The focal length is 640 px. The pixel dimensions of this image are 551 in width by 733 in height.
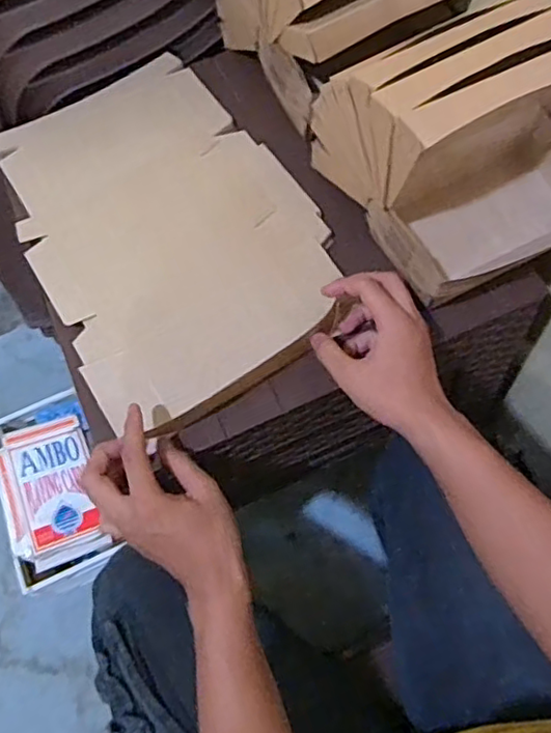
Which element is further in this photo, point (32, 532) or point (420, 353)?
point (32, 532)

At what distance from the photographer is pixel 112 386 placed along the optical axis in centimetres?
58.2

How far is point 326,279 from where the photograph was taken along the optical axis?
0.60 m

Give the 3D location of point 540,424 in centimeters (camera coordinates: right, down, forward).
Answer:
(34.1, 7.4, 83.4)

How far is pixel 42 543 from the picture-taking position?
1018 mm

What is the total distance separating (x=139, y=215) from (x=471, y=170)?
336 mm

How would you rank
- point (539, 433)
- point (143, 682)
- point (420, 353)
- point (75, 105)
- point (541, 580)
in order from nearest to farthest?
point (541, 580), point (420, 353), point (143, 682), point (75, 105), point (539, 433)

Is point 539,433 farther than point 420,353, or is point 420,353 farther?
point 539,433

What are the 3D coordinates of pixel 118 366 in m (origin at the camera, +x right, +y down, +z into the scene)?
(-0.145, 0.000, 0.588)

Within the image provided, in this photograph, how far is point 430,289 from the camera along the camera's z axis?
0.56 meters

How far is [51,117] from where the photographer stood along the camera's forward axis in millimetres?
712

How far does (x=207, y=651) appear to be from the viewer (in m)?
0.47

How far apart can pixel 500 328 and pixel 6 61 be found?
598 mm

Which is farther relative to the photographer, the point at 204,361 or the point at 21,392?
the point at 21,392

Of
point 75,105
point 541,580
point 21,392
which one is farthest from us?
point 21,392

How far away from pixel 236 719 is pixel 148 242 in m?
0.43

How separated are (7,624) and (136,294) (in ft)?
2.46

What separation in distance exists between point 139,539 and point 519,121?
1.623ft

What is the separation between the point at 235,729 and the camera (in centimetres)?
44.1

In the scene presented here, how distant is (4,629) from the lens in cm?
107.9

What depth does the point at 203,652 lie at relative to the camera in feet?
1.55

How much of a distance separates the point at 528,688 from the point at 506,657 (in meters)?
0.03

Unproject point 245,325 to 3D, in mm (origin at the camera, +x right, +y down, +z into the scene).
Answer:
(-29, -39, 601)
